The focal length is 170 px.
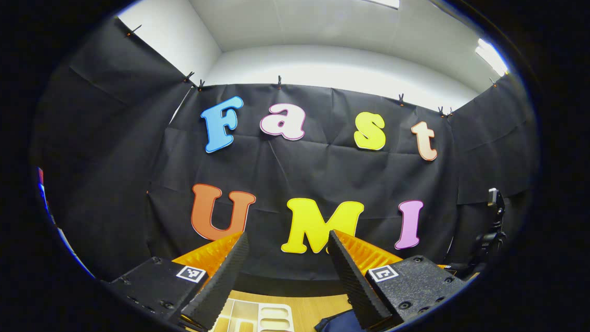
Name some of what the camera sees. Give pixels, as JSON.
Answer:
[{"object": "bookshelf rack", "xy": [251, 321]}, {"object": "schoolbag", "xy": [342, 329]}]

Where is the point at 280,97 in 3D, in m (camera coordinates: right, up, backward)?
(-0.078, 0.421, -0.812)

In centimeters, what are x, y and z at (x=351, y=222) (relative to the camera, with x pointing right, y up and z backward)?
(23.3, -26.6, -61.1)

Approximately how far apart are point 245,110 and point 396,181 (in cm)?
83.9

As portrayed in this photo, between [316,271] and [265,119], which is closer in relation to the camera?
[316,271]

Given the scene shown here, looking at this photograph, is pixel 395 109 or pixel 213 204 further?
pixel 395 109

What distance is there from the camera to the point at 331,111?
77.9 cm

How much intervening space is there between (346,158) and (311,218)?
0.325 meters

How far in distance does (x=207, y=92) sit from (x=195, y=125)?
27.3cm

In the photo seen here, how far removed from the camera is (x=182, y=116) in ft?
2.328

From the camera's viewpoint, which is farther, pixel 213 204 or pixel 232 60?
pixel 232 60

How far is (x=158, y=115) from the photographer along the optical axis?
0.591 m

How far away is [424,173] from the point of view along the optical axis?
26.17 inches

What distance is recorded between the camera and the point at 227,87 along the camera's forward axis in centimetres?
81.3

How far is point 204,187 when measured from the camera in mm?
635

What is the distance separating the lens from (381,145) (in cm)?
70.9

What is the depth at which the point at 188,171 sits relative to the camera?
2.121 feet

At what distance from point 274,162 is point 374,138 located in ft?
1.611
